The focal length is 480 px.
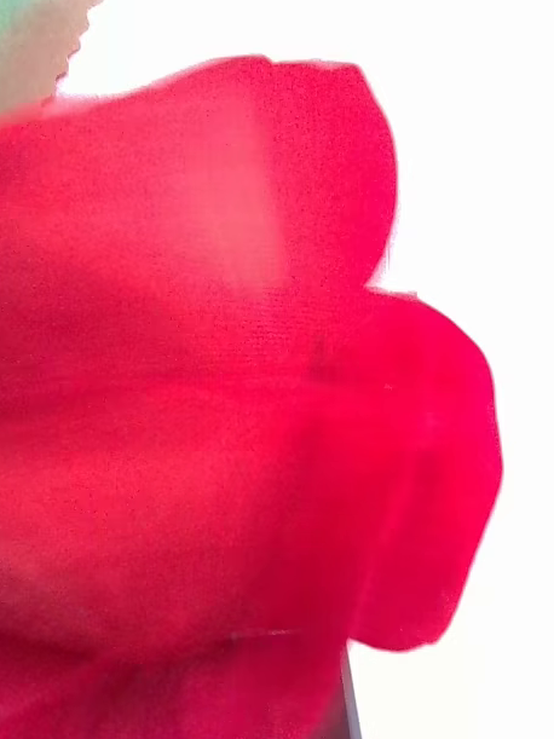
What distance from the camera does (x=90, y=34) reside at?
0.256ft

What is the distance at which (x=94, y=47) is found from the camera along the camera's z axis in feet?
0.258

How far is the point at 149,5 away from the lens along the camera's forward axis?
0.252 ft

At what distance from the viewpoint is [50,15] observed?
7.6 cm

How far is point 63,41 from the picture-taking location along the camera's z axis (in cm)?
7.7

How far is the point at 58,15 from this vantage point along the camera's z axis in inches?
2.99
